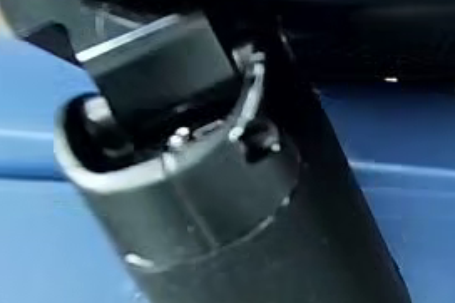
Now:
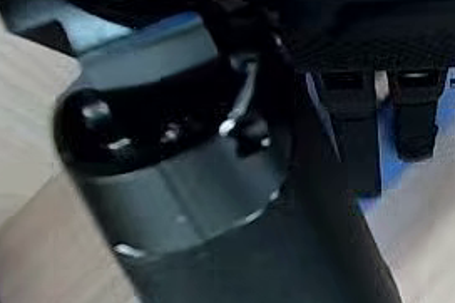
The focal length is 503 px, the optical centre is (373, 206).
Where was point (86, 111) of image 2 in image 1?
on the gripper
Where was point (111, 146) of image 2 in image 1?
on the gripper
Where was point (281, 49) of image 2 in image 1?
on the gripper
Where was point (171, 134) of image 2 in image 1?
on the gripper
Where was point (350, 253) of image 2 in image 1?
on the gripper
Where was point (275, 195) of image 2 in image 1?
on the gripper
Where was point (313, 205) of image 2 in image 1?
on the gripper
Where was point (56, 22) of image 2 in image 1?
on the gripper
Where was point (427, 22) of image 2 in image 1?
on the gripper
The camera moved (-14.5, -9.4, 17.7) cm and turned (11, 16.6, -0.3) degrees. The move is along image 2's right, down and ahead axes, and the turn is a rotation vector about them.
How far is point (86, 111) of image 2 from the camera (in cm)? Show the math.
Match in image 1: it moves with the camera, so can't triangulate
Estimated depth: about 5.6 cm
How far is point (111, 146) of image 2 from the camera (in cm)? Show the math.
Match in image 1: it moves with the camera, so can't triangulate
Estimated depth: about 5.5 cm
